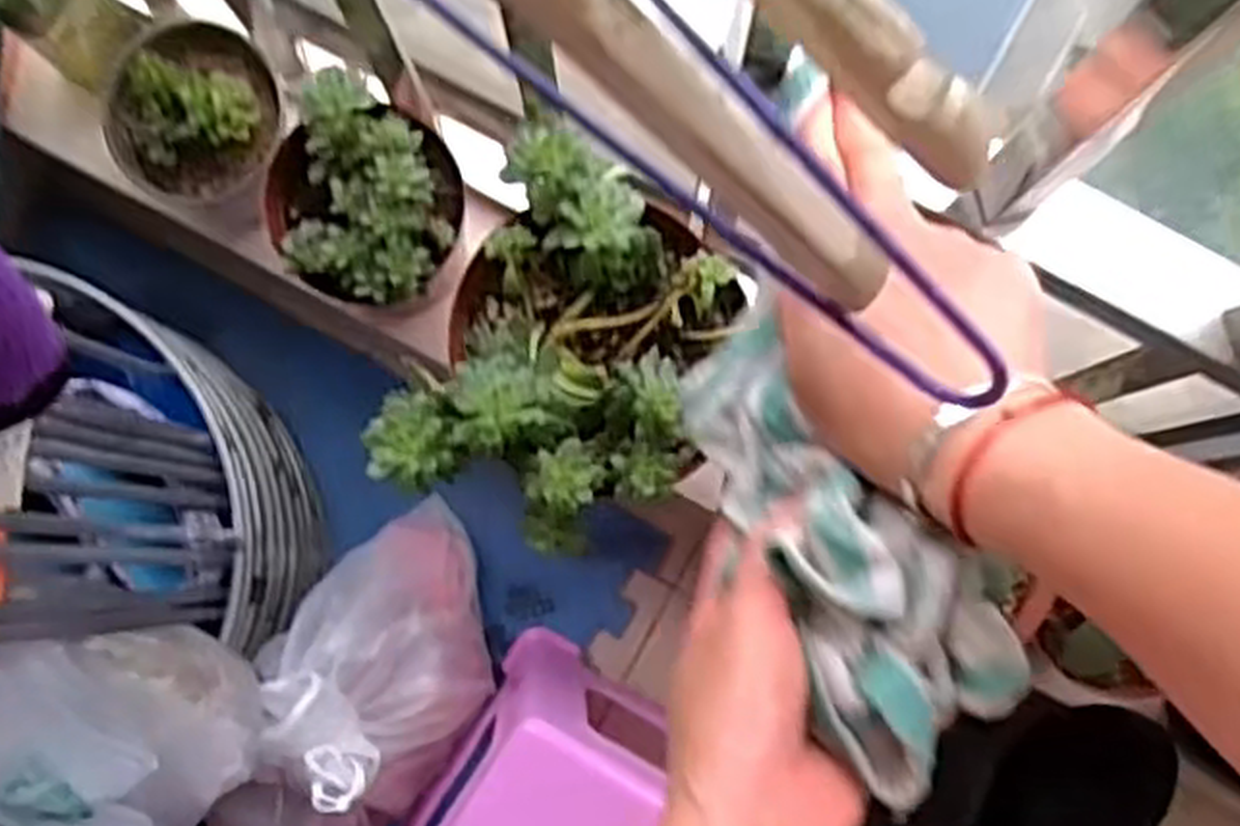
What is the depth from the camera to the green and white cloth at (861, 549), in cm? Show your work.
Opposite edges: (691, 369), (997, 719)
Physical size across the view ≈ 15.6 cm
Size in the image = √((997 − 691)² + (719 − 369)²) = 465 px
Focal length ≈ 1140 px
Depth = focal length × physical size ÷ size in the image = 1140 × 15.6 ÷ 465 = 38.2 cm
